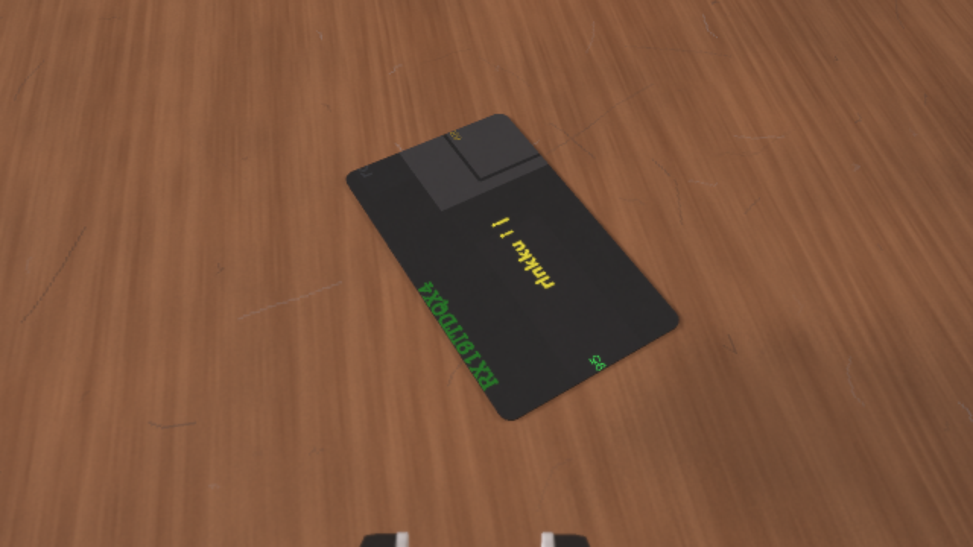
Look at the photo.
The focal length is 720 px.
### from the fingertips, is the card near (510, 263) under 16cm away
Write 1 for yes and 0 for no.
1

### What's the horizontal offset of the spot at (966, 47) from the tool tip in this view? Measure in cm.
Roughly 17.2cm to the right for the spot at (966, 47).

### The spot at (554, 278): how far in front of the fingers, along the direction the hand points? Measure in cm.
10.6cm.

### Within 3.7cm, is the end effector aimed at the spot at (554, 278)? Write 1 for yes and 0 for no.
1

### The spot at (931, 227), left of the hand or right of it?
Going by the photo, right.

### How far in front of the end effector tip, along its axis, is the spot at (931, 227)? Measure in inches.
Roughly 5.0in.

